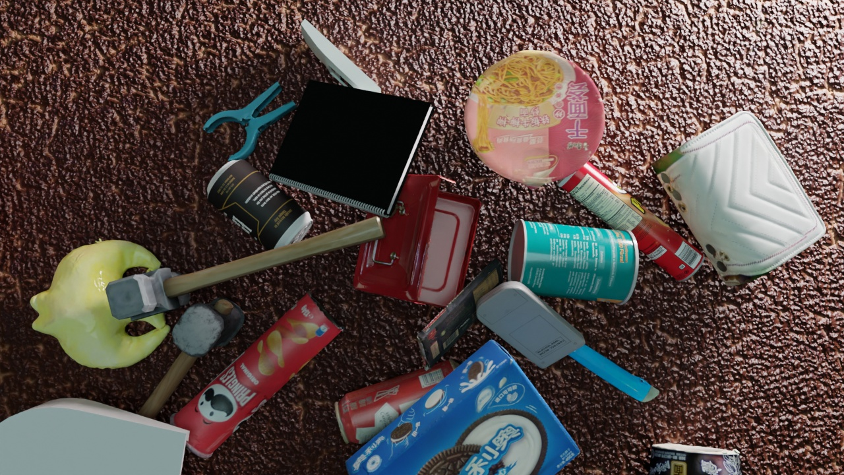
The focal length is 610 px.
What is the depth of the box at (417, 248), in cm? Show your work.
Edges: (433, 174), (403, 300)
True size ~ 16.9 cm
Apparent size = sqrt((433 - 403)**2 + (300 - 174)**2) = 130 px
Depth = focal length * true size / apparent size = 610 * 16.9 / 130 = 79.3 cm
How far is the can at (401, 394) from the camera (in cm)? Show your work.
Edges: (348, 443), (451, 360)
True size ~ 17.3 cm
Apparent size = sqrt((451 - 348)**2 + (443 - 360)**2) = 132 px
Depth = focal length * true size / apparent size = 610 * 17.3 / 132 = 79.9 cm
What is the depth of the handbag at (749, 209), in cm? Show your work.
Edges: (699, 133), (782, 264)
True size ~ 20.7 cm
Apparent size = sqrt((782 - 699)**2 + (264 - 133)**2) = 155 px
Depth = focal length * true size / apparent size = 610 * 20.7 / 155 = 81.5 cm
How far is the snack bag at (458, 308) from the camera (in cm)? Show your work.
Edges: (501, 271), (420, 353)
True size ~ 14.8 cm
Apparent size = sqrt((501 - 420)**2 + (353 - 271)**2) = 115 px
Depth = focal length * true size / apparent size = 610 * 14.8 / 115 = 78.5 cm
